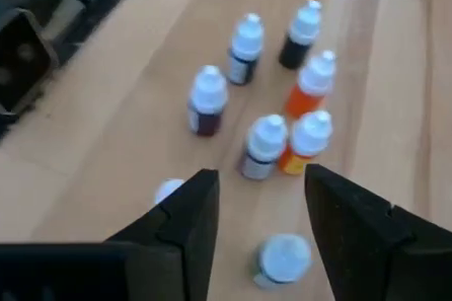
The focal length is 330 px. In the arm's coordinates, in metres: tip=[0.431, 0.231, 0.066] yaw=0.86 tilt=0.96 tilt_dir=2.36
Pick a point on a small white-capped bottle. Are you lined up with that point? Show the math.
Small white-capped bottle: pixel (305, 23)
Going straight down, the gripper lands at: (239, 232)
Gap right in the image: about 0.035 m
Gap up in the image: about 0.111 m
Image right, in the arm's axes = (cos(yaw), sin(yaw)) = (cos(0.86), sin(0.86)) = (0.652, 0.758)
Image up, in the arm's axes = (-sin(yaw), cos(yaw)) = (-0.758, 0.652)
Move = gap right * image right + gap up * image up = 0.035 * (0.652, 0.758) + 0.111 * (-0.758, 0.652) = (-0.061, 0.099) m
Goal = tip + move = (0.431, 0.231) + (-0.061, 0.099) = (0.370, 0.330) m
Distance to move = sqrt((-0.061)^2 + 0.099^2) = 0.116 m
Lined up (within 0.02 m)? 0.116 >= 0.02, so no
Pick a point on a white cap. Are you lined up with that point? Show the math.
White cap: pixel (208, 93)
Going straight down, the gripper lands at: (239, 232)
Gap right in the image: about -0.019 m
Gap up in the image: about 0.055 m
Image right, in the arm's axes = (cos(yaw), sin(yaw)) = (cos(0.86), sin(0.86)) = (0.652, 0.758)
Image up, in the arm's axes = (-sin(yaw), cos(yaw)) = (-0.758, 0.652)
Move = gap right * image right + gap up * image up = -0.019 * (0.652, 0.758) + 0.055 * (-0.758, 0.652) = (-0.054, 0.021) m
Goal = tip + move = (0.431, 0.231) + (-0.054, 0.021) = (0.377, 0.252) m
Distance to move = sqrt((-0.054)^2 + 0.021^2) = 0.058 m
Lined up (within 0.02 m)? 0.058 >= 0.02, so no
